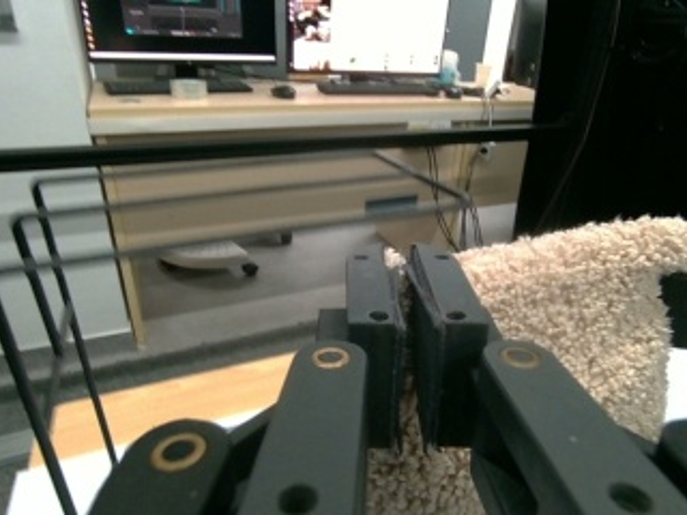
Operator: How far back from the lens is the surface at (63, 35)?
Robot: Around 1055 mm
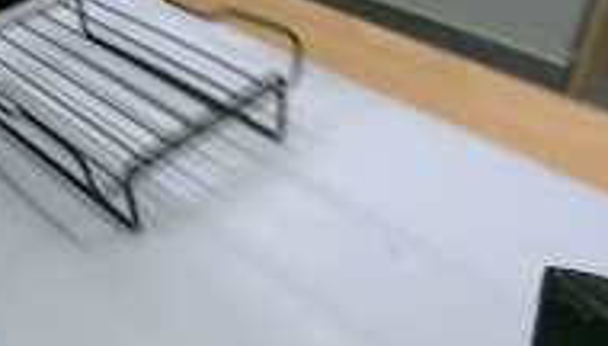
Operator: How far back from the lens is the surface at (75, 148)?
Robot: Around 385 mm
